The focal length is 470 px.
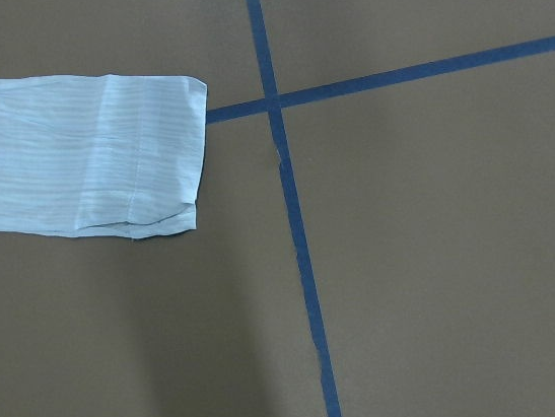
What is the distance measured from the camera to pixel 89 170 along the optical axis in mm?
347

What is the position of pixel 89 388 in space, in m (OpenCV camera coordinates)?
(-0.142, 0.136, 0.355)

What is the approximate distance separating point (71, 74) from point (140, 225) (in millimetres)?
127

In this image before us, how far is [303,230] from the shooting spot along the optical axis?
347 mm

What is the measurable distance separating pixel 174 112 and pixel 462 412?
0.991ft

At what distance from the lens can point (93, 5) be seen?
347mm

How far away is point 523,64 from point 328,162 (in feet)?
0.510

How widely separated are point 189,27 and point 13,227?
7.92 inches

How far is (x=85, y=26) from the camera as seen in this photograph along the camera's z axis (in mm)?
347

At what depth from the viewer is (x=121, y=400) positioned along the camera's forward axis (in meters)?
0.354

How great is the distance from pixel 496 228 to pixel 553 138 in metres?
0.076

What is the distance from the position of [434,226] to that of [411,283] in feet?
0.146

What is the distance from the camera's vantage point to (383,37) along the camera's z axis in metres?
0.340

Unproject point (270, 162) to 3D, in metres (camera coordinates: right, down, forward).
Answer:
(-0.005, -0.034, 0.345)

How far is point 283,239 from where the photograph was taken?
34.7cm

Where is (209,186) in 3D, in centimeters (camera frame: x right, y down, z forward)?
(-5.1, -1.7, 34.8)

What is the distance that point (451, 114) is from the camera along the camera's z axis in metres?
0.340

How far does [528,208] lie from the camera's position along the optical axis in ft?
1.120
